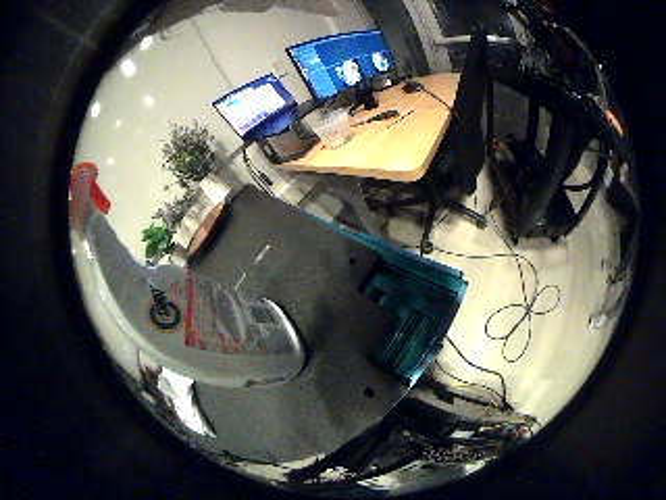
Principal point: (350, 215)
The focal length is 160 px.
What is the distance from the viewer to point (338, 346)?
113 millimetres

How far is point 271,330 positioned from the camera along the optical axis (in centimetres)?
10.9

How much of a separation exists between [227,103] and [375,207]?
3.805 feet

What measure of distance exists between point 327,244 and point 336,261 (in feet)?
0.098

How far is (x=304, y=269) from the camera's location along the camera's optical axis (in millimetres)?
189

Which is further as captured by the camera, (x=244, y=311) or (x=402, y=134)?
(x=402, y=134)

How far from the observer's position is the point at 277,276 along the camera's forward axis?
0.655 ft

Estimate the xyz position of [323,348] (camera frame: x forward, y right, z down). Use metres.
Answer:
(0.115, -0.028, 0.130)

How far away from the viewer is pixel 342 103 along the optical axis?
94.5 cm

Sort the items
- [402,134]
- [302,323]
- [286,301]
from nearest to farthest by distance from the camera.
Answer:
[302,323]
[286,301]
[402,134]

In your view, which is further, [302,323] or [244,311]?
[302,323]

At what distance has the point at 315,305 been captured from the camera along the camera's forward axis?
151 mm

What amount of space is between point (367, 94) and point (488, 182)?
1.114m

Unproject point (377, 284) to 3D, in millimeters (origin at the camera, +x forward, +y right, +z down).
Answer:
(150, 24, 75)

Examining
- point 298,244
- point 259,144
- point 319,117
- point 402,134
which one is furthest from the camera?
point 319,117

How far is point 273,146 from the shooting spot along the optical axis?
0.677 metres

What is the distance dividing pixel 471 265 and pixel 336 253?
931 mm

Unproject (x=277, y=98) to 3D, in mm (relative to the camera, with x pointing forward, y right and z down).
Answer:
(616, -373, -549)

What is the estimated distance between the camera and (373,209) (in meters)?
1.305

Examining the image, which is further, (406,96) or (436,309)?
(406,96)

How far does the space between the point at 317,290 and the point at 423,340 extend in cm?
11.9

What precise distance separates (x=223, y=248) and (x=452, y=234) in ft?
3.740

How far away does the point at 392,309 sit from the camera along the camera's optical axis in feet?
0.419
